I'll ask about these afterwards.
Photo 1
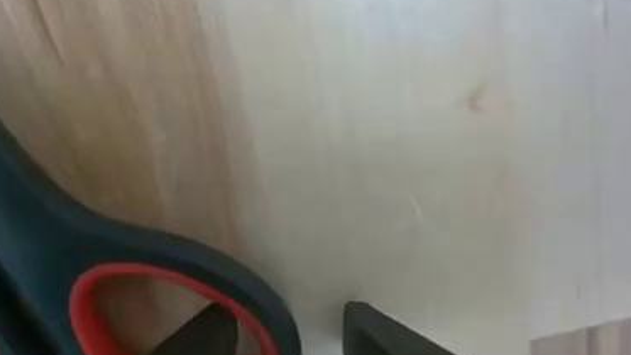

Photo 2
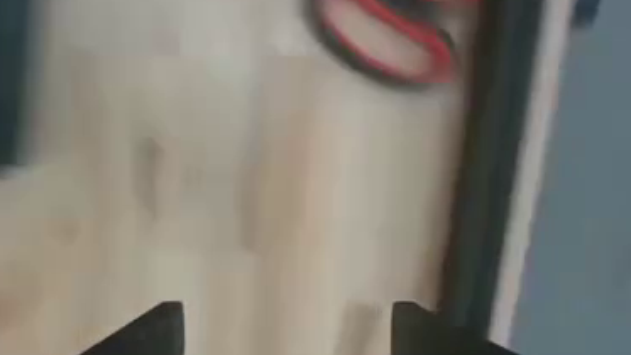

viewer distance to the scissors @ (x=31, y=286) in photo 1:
8.8 centimeters
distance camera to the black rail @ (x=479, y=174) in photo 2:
26.9 centimeters
